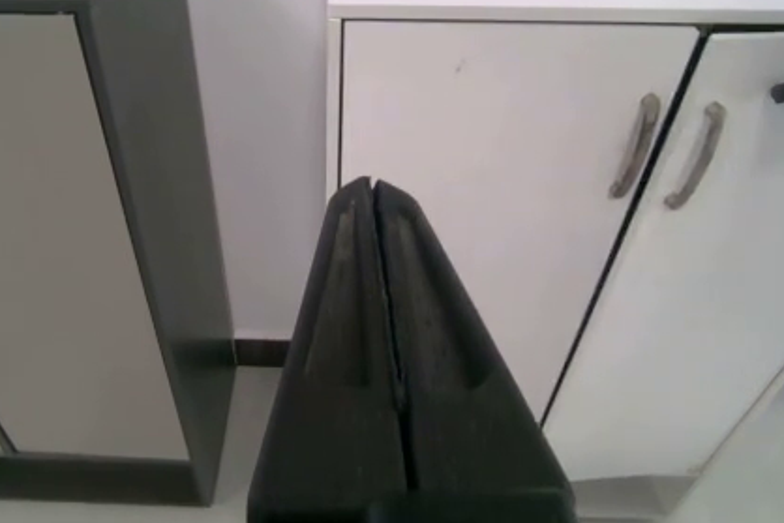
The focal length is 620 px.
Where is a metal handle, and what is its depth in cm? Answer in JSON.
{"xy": [651, 105], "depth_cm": 41.5}
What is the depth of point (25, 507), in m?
0.865
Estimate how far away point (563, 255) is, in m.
0.515
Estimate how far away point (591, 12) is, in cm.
38.0
